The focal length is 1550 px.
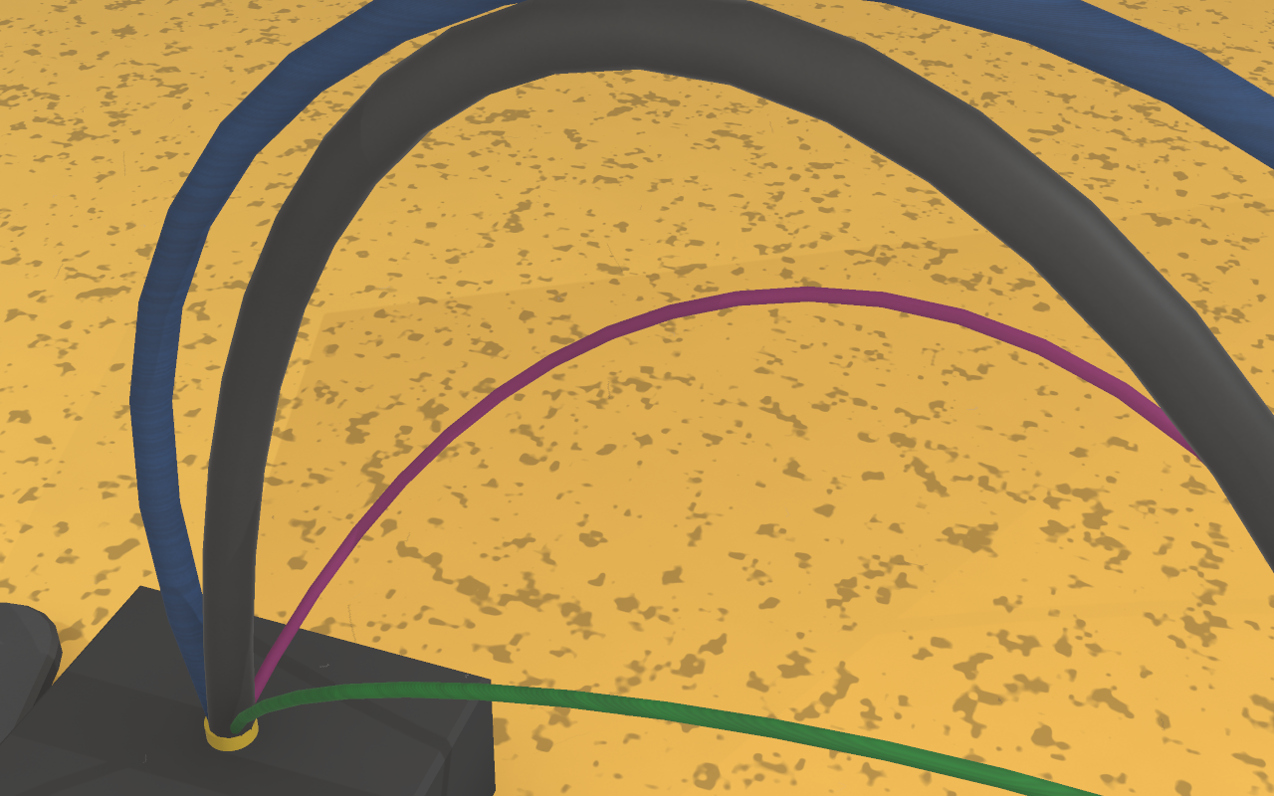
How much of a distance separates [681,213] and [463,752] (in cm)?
41.6

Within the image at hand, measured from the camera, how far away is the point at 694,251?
78.0cm

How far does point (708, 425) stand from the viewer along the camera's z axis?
660 mm

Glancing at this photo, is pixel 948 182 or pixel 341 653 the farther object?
pixel 341 653

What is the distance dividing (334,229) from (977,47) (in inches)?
30.47

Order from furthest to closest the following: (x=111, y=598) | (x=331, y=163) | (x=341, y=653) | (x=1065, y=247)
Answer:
(x=111, y=598), (x=341, y=653), (x=331, y=163), (x=1065, y=247)

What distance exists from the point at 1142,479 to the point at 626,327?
1.033 feet

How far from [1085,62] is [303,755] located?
286 millimetres

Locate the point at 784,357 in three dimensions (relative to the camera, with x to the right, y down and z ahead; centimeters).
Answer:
(6.7, -1.8, 70.4)

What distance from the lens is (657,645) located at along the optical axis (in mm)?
553

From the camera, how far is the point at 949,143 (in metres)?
0.231

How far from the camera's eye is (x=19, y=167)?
0.834 meters

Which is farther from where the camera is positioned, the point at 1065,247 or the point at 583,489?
the point at 583,489

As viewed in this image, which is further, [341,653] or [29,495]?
[29,495]

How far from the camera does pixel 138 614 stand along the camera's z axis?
482 millimetres

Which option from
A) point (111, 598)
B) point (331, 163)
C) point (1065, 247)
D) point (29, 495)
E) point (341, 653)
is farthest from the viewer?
point (29, 495)

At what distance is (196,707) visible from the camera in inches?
17.76

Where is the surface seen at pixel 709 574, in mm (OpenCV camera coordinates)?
(27, 66, 584)

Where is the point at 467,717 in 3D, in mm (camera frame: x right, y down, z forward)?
(-49, 93, 453)

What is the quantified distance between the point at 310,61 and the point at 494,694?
0.454 feet

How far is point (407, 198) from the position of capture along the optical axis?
0.817m

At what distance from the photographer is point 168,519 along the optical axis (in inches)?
16.14

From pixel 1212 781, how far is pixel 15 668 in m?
0.399
